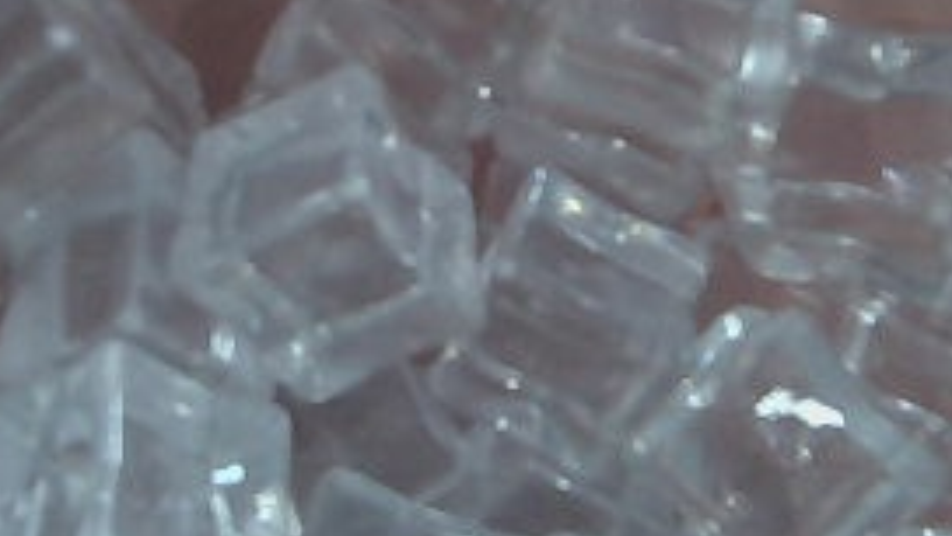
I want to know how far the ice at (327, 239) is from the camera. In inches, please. 6.3
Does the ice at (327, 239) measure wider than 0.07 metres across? nope
